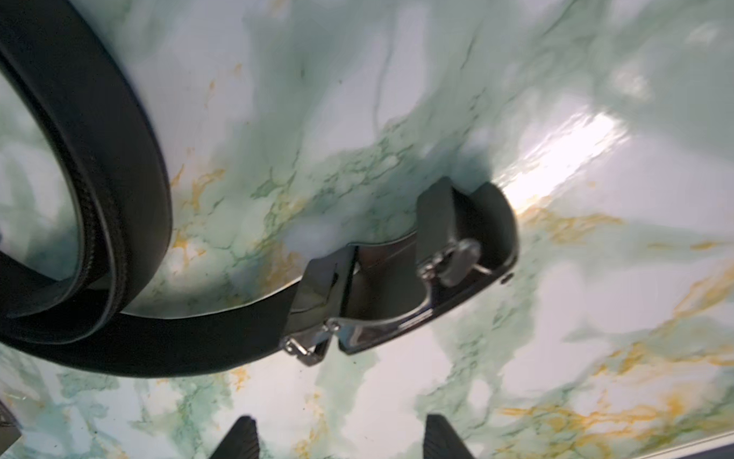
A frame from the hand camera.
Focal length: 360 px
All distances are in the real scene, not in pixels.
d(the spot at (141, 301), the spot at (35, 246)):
6 cm
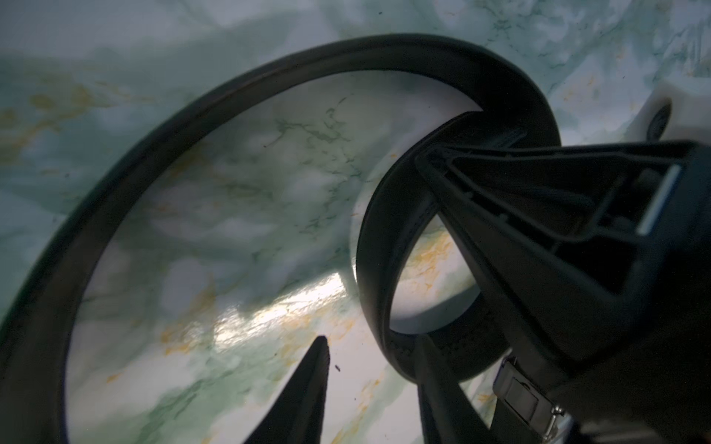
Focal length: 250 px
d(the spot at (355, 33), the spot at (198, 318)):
14 cm
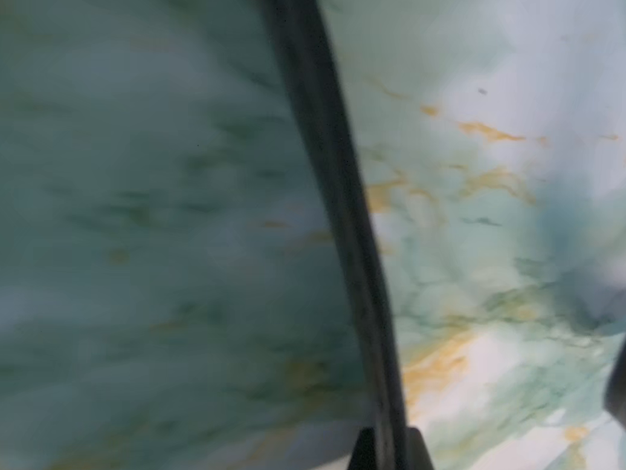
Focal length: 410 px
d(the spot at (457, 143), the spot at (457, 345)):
5 cm
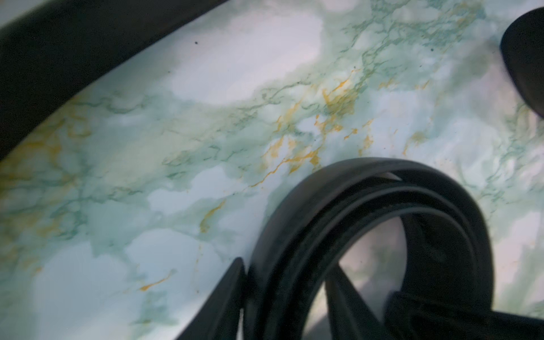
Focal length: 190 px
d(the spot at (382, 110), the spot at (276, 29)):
8 cm
